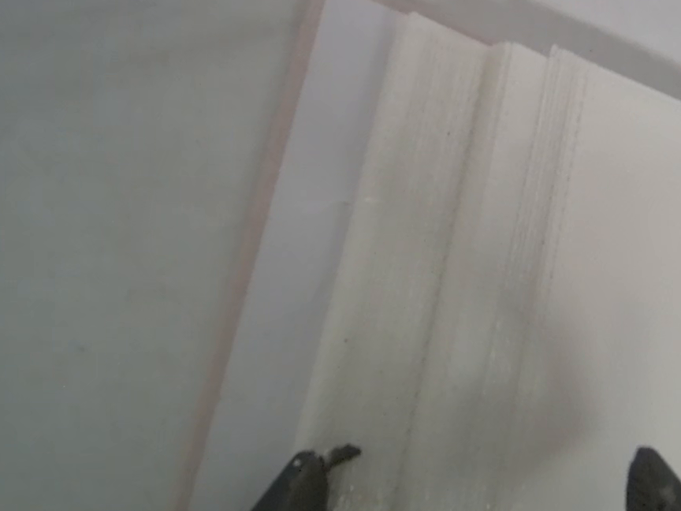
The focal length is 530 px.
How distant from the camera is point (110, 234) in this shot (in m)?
0.101

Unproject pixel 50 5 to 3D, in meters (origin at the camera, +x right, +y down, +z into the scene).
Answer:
(-0.047, -0.040, 0.097)

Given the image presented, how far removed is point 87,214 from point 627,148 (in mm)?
106

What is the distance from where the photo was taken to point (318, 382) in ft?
0.343

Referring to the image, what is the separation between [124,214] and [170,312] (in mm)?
18

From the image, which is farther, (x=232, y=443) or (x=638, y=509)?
(x=232, y=443)

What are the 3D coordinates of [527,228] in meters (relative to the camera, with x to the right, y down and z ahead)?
(0.039, -0.005, 0.105)

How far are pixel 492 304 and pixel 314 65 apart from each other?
0.057 meters

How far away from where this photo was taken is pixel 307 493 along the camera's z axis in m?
0.096

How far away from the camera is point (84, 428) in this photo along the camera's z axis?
103mm

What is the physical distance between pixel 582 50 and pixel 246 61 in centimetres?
7.9

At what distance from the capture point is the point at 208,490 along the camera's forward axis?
0.351 feet

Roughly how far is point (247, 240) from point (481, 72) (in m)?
0.058

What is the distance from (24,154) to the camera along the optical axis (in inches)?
3.85

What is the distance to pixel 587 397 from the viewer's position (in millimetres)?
108

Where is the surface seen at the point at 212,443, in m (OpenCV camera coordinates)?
(-0.021, 0.030, 0.107)

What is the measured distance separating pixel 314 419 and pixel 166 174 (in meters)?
0.049

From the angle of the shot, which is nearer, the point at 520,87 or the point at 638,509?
the point at 638,509

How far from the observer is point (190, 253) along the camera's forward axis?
0.339 feet

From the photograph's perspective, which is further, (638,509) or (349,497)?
(349,497)

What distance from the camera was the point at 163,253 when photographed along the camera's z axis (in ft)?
0.336
